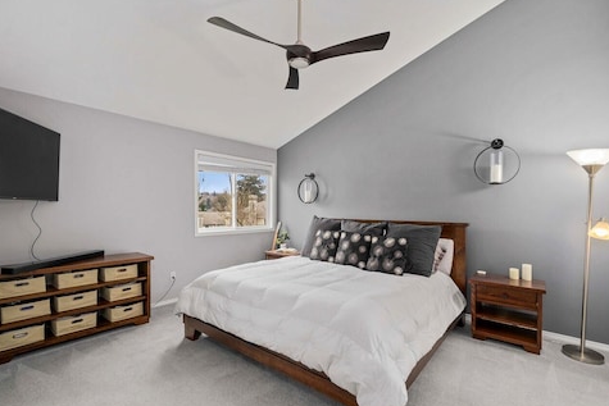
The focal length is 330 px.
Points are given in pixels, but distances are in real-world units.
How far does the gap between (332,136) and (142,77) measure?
255cm

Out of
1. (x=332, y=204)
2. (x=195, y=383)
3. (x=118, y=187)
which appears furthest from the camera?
(x=332, y=204)

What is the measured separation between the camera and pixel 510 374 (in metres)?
2.48

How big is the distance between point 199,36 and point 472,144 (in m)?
2.96

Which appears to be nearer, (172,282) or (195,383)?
(195,383)

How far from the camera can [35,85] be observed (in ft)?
10.2

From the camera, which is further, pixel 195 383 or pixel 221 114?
pixel 221 114

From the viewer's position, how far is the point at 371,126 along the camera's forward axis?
448 centimetres

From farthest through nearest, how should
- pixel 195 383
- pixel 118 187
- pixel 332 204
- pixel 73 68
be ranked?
pixel 332 204, pixel 118 187, pixel 73 68, pixel 195 383

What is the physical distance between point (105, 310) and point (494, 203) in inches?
162

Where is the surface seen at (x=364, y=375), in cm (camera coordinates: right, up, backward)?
(34, -97, -184)

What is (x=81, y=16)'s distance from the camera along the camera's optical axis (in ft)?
8.24

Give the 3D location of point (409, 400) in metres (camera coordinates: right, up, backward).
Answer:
(0.71, -1.33, -2.21)

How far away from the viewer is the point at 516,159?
132 inches

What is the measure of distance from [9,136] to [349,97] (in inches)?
143

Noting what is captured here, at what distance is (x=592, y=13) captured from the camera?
295cm

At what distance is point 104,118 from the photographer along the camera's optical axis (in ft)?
12.1

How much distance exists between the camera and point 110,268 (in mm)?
3330

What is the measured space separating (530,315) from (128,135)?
463 centimetres

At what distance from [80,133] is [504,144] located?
4387 mm

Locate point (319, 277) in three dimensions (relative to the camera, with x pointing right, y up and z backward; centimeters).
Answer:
(14, -66, -293)

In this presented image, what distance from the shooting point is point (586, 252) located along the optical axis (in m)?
2.78
